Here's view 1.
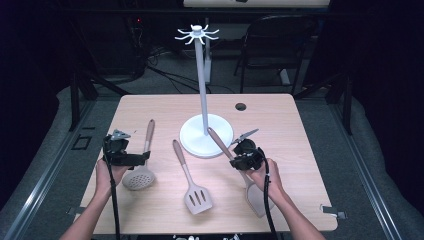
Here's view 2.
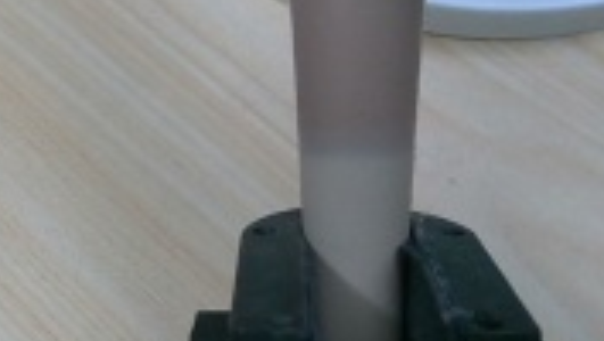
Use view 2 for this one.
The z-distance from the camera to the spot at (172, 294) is 7 in.
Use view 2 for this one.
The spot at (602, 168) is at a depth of 7 in.
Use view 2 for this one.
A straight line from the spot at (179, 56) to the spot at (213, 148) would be 1 in long.
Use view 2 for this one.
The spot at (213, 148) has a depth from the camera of 7 in.
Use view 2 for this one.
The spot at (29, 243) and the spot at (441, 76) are 4 in apart.
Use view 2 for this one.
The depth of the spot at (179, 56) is 8 in.
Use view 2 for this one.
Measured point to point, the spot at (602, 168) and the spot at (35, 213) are 5 in apart.
